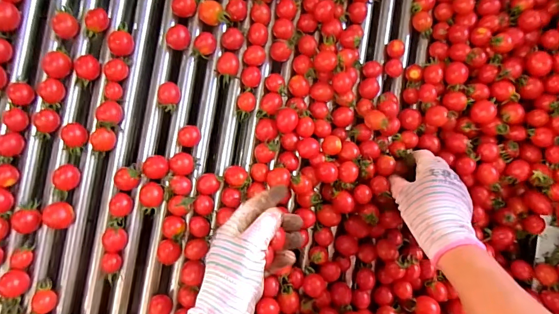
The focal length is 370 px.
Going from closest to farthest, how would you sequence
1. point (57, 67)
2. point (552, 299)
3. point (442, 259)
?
point (442, 259) < point (57, 67) < point (552, 299)

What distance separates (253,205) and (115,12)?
294 millimetres

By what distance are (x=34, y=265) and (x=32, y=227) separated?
0.045 m

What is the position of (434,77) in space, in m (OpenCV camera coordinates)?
(0.208, -0.107, 0.500)

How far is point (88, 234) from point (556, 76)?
64.1cm

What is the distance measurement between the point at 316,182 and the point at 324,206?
0.120 ft

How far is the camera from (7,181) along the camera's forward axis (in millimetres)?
425

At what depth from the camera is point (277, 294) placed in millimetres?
466

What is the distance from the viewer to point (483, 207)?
509mm

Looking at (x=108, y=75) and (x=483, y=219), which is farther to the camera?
(x=483, y=219)

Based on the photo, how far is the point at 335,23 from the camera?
0.483 meters

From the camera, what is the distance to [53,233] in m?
0.451

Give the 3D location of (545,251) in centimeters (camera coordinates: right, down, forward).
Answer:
(36.0, 12.8, 50.5)

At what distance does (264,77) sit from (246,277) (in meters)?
0.263

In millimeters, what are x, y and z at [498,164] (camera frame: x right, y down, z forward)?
(294, 9, 501)

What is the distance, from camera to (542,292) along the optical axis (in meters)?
0.491

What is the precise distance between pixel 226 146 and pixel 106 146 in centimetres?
14.3

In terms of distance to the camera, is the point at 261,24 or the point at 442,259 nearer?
the point at 442,259

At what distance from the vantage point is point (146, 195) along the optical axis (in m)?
0.441

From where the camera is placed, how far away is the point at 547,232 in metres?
0.512

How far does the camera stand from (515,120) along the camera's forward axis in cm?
49.1

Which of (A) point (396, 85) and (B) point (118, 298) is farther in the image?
(A) point (396, 85)

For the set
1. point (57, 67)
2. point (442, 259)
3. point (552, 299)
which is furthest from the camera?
point (552, 299)
